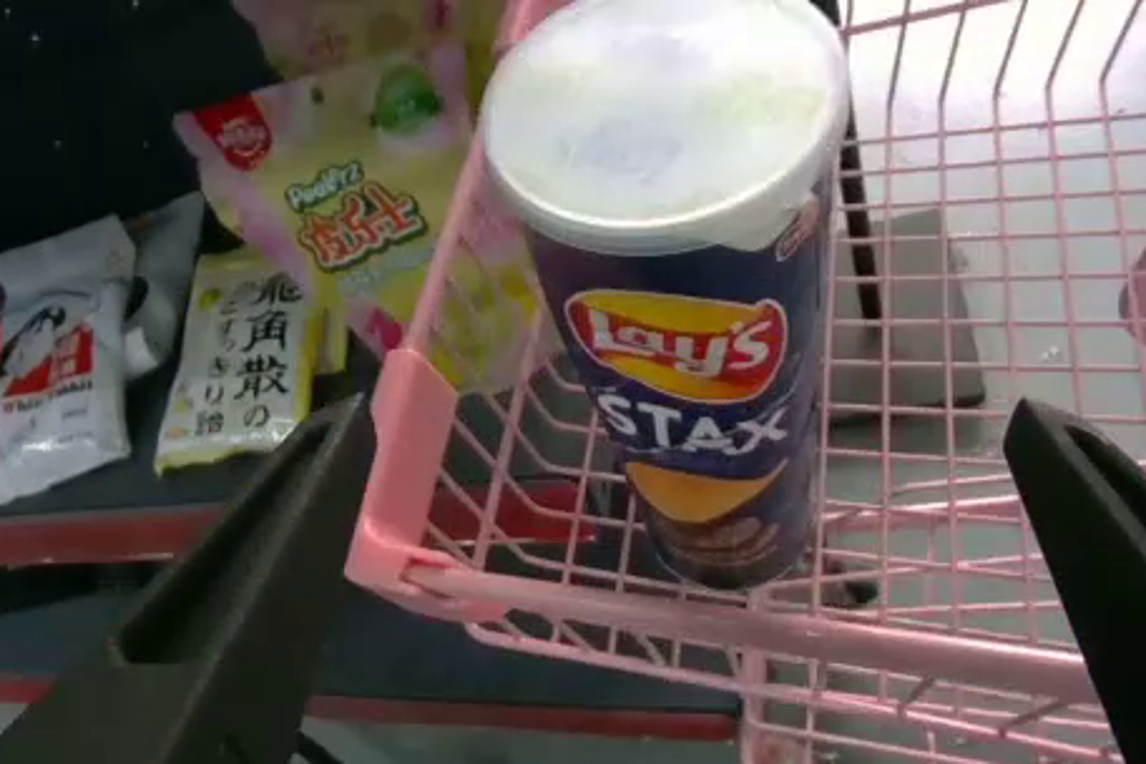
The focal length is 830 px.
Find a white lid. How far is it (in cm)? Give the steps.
Pixel: (667, 101)
Opposite edges: (483, 126), (843, 126)
Size in pixels = 843 - 483 = 360 px
Actual size ≈ 6.5 cm
Distance from the camera = focal length × actual size / size in pixels = 830 × 6.5 / 360 = 15.0 cm
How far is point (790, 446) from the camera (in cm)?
22.2
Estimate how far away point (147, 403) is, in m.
0.63
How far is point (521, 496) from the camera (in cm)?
48.0
